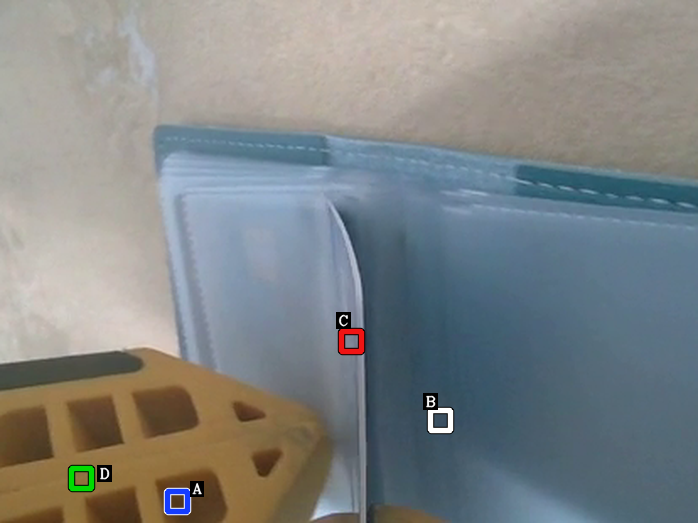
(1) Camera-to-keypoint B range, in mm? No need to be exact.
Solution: 117 millimetres.
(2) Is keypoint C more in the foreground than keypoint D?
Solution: No.
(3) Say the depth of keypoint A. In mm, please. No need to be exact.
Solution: 108 millimetres.
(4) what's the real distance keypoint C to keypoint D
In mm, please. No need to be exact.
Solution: 51 millimetres.
